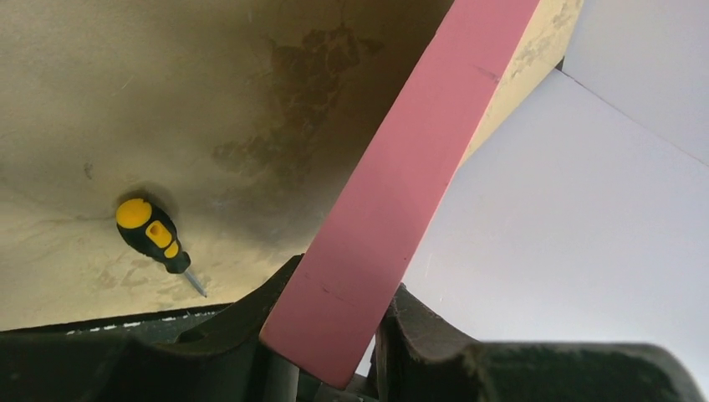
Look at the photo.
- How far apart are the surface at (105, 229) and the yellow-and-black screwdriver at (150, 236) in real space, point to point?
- About 3.7 cm apart.
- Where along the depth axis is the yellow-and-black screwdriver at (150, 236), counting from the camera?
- I'd estimate 23.5 cm.
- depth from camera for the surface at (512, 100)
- That's 72.2 cm.
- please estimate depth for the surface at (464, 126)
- It's 9.4 cm away.
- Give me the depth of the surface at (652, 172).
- About 74.2 cm from the camera.
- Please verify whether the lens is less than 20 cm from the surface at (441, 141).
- Yes.
